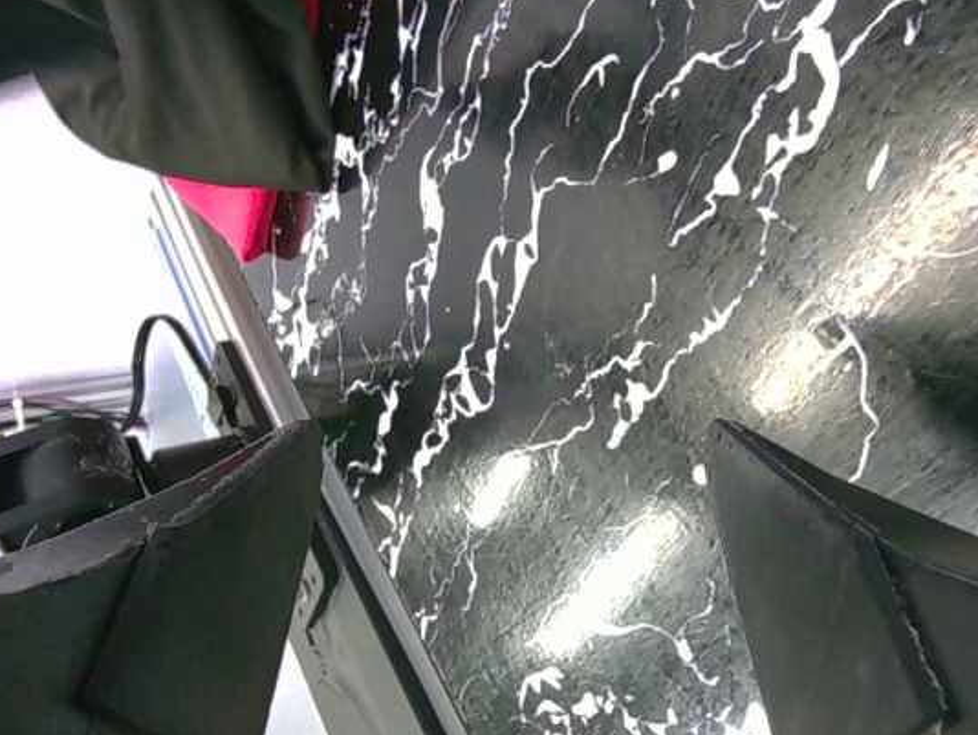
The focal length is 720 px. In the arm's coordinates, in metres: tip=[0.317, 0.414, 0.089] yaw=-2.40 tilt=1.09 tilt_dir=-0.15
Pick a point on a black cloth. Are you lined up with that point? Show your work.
Black cloth: pixel (187, 74)
Spot straight below the gripper: (724, 390)
Error right in the image ≈ -0.247 m
Error up in the image ≈ 0.124 m
Image right, in the arm's axes = (cos(yaw), sin(yaw)) = (cos(-2.40), sin(-2.40)) = (-0.737, -0.675)
Image up, in the arm's axes = (-sin(yaw), cos(yaw)) = (0.675, -0.737)
Move = error right * image right + error up * image up = -0.247 * (-0.737, -0.675) + 0.124 * (0.675, -0.737) = (0.266, 0.075) m
New position = tip + move = (0.317, 0.414) + (0.266, 0.075) = (0.583, 0.489) m
Distance to move = sqrt(0.266^2 + 0.075^2) = 0.276 m
Lined up (within 0.02 m)? 0.276 >= 0.02, so no
